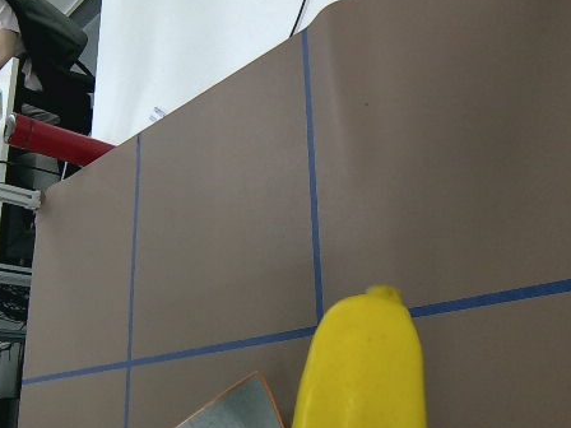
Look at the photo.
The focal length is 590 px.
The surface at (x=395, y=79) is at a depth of 66.0cm.
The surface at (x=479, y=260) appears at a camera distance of 54.0cm.
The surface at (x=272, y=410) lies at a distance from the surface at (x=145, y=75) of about 92.1cm.
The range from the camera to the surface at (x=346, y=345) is 16.1cm.
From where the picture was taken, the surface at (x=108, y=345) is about 97.7cm away.
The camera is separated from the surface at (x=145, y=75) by 131.5cm.
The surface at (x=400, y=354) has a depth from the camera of 15.8cm.
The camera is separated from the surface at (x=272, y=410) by 60.3cm.
